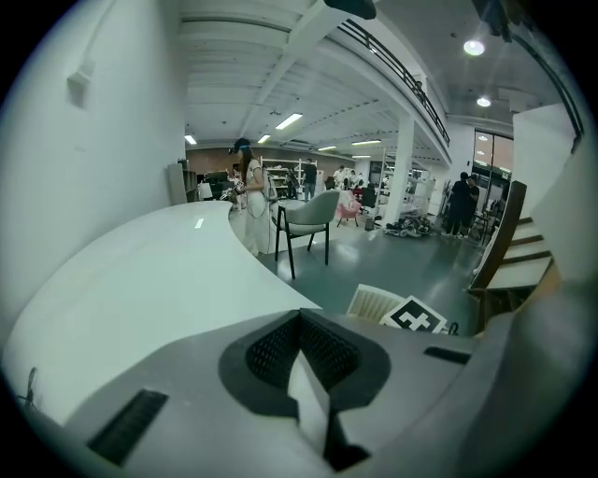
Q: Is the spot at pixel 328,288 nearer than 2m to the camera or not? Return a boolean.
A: true
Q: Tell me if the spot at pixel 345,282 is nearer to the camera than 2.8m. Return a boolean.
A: true
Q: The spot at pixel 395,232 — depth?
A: 2.28m
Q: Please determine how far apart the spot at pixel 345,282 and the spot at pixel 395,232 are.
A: 1.79m
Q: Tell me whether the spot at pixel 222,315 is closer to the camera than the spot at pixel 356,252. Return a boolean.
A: true
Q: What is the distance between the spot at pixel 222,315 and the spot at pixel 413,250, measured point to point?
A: 2.54m
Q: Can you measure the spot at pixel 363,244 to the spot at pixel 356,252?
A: 0.35m
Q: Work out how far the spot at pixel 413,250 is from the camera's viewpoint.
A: 1.83m
